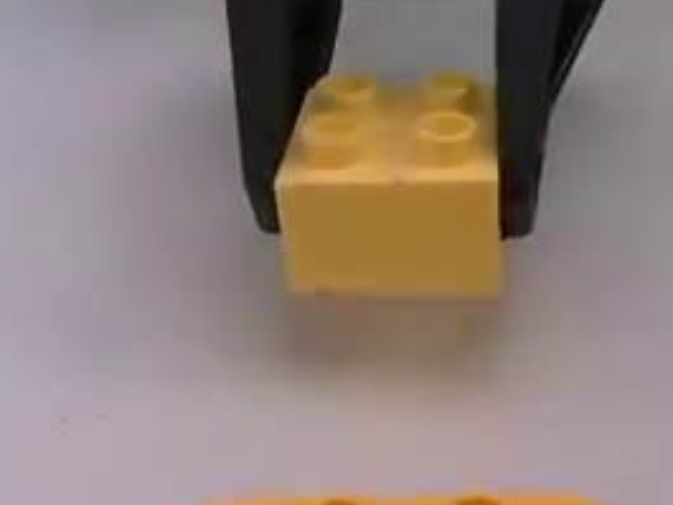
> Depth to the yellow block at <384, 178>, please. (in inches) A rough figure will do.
5
